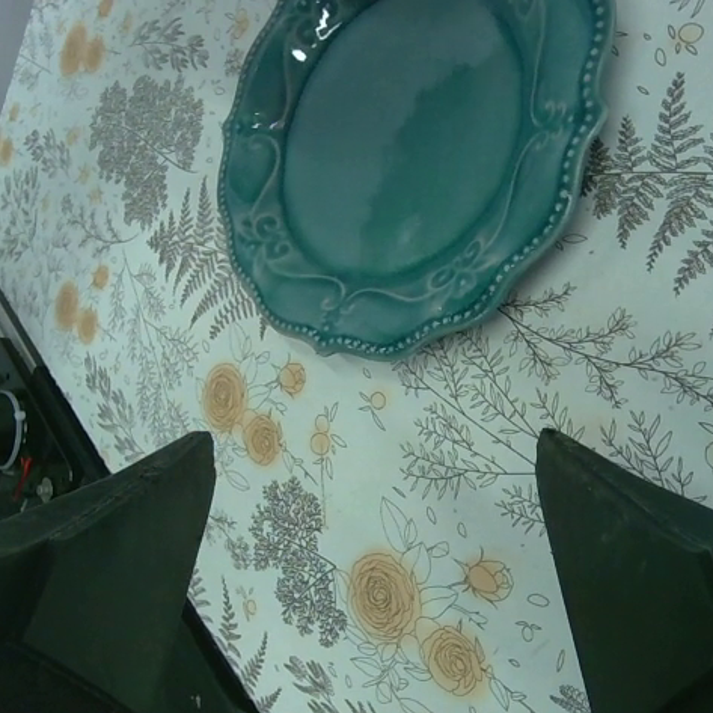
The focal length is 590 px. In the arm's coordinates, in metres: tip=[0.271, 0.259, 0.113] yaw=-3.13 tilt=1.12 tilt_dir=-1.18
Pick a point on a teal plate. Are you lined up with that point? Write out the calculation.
Teal plate: at (410, 168)
Where the gripper would land if lowered vertically: (535, 443)
Offset right in the picture ≈ -0.049 m
Offset up in the picture ≈ 0.121 m
Picture right, in the arm's axes = (cos(yaw), sin(yaw)) = (cos(-3.13), sin(-3.13)) = (-1.000, -0.012)
Picture up, in the arm's axes = (-sin(yaw), cos(yaw)) = (0.012, -1.000)
Move = offset right × picture right + offset up × picture up = -0.049 × (-1.000, -0.012) + 0.121 × (0.012, -1.000) = (0.050, -0.120) m
New position = tip + move = (0.271, 0.259) + (0.050, -0.120) = (0.321, 0.139) m
Distance to move = √(0.050² + (-0.120)²) = 0.130 m
Lined up (within 0.02 m)? 0.130 ≥ 0.02, so no
